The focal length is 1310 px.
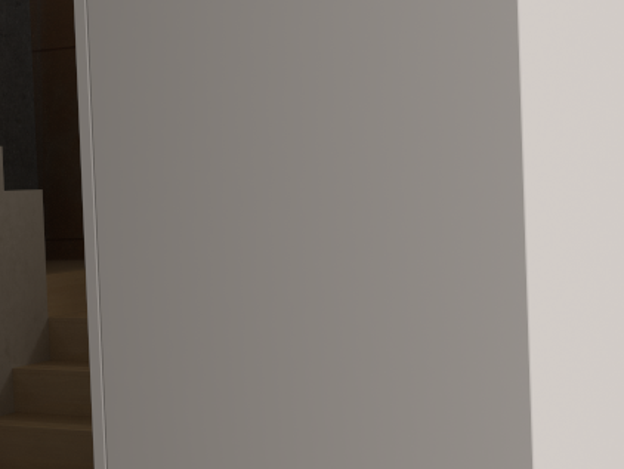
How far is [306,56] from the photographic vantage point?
1.57 metres

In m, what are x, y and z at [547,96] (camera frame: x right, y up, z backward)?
(0.28, 0.16, -1.55)

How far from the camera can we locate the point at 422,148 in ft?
4.97

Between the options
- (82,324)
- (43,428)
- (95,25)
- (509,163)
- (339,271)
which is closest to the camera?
(509,163)

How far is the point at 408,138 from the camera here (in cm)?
152

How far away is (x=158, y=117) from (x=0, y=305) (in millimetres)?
3721

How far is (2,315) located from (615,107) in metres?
3.79

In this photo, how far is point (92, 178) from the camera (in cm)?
172

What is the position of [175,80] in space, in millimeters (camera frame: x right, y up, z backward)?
(-174, 195, -1657)

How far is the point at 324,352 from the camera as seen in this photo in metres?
1.58

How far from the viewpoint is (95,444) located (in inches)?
68.5

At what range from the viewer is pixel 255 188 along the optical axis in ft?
5.29

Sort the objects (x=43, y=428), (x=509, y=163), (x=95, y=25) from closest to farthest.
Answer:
(x=509, y=163) → (x=95, y=25) → (x=43, y=428)

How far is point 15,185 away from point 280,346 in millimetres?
5165

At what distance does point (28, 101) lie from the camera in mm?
6657

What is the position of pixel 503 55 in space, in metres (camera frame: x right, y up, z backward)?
(0.21, 0.20, -1.47)

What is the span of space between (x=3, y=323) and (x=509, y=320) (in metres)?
4.03

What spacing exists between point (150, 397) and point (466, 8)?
25.2 inches

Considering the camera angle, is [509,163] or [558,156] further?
[558,156]

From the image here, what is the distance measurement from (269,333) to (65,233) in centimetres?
518

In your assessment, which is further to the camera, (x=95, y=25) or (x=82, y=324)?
(x=82, y=324)

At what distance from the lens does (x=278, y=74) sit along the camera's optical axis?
5.22ft

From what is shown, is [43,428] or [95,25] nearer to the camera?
[95,25]
